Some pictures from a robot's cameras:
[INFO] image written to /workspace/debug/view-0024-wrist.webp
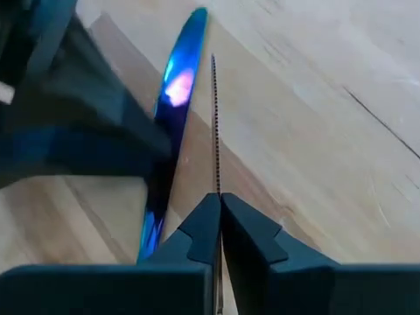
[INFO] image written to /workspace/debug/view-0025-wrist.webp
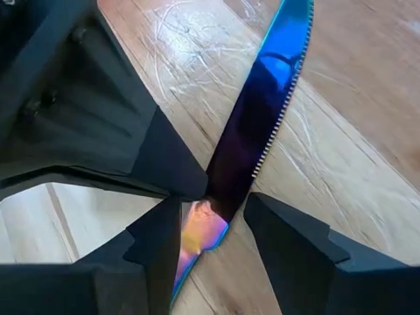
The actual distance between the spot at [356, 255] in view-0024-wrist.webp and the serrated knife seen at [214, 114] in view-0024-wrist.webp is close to 10cm.
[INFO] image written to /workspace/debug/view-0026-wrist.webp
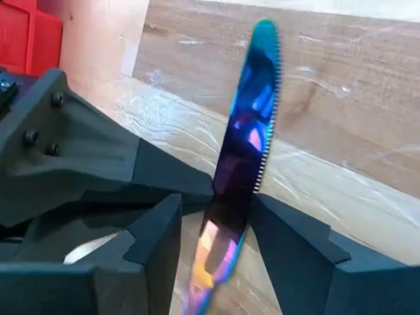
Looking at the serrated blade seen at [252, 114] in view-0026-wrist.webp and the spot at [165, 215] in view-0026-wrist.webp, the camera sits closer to the spot at [165, 215] in view-0026-wrist.webp.
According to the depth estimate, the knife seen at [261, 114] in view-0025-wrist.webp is 11cm from the camera.
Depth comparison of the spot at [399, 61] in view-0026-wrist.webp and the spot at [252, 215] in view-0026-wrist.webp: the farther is the spot at [252, 215] in view-0026-wrist.webp.
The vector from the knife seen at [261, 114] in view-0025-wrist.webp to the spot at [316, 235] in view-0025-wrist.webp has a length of 5cm.
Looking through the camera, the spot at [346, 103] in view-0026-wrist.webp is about 9cm away.
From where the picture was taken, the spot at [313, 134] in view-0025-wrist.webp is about 10cm away.
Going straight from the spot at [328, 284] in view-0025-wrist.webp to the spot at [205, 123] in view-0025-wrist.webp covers 8cm.
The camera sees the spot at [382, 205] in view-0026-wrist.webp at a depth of 9cm.
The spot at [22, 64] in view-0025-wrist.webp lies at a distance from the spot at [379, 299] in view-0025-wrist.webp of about 9cm.
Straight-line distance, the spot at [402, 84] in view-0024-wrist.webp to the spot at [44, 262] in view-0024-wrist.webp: 21cm.
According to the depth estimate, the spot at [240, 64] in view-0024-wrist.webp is 15cm from the camera.
